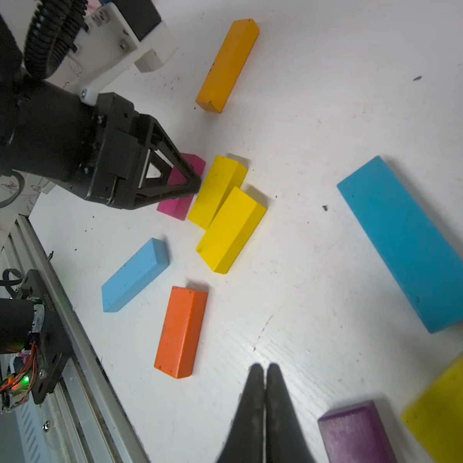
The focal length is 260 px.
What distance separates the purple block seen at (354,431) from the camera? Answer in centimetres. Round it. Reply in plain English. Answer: Seen from the camera, the purple block seen at (354,431) lies at a depth of 13 cm.
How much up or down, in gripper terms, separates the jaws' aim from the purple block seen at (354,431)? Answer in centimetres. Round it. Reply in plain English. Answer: To bring the jaws onto the purple block seen at (354,431) vertically in the wrist view, the gripper should travel 5 cm down.
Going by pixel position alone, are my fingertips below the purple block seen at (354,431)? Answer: No.
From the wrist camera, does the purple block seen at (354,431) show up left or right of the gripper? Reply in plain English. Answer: Measured against the claw, the purple block seen at (354,431) lies right.
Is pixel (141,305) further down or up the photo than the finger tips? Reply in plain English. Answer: In the photo, pixel (141,305) appears further up.
